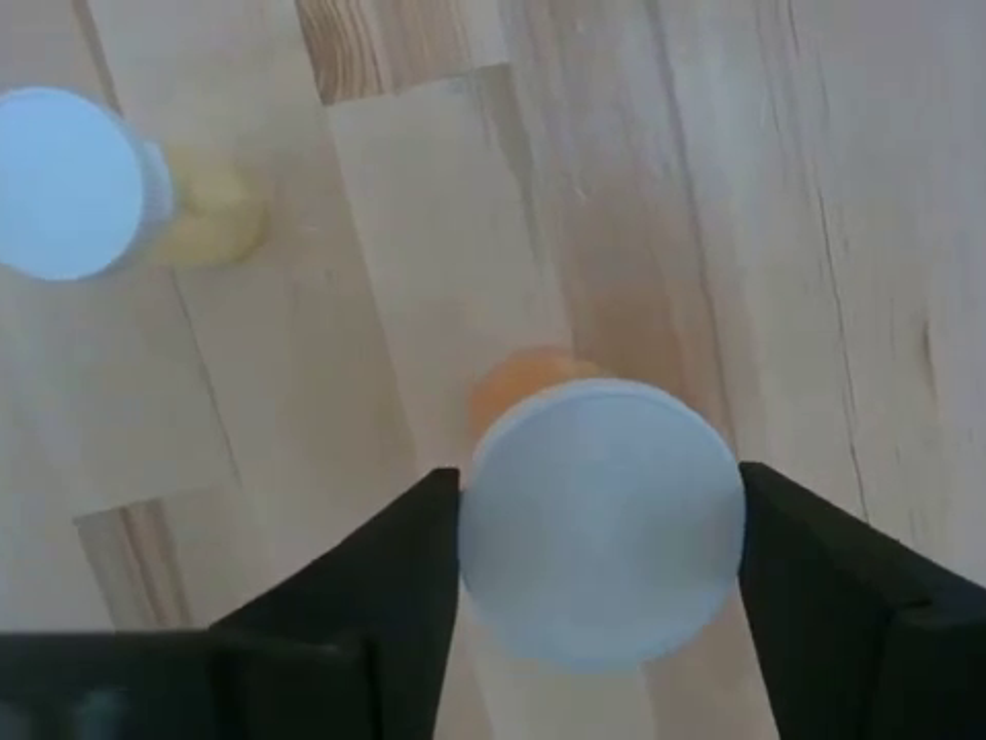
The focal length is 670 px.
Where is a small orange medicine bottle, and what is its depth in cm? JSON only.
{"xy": [598, 521], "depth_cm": 10.0}
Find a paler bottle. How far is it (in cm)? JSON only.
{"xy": [50, 183], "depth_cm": 9.1}
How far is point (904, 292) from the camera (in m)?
0.161
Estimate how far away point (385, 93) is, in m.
0.150
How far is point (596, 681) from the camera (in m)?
0.177
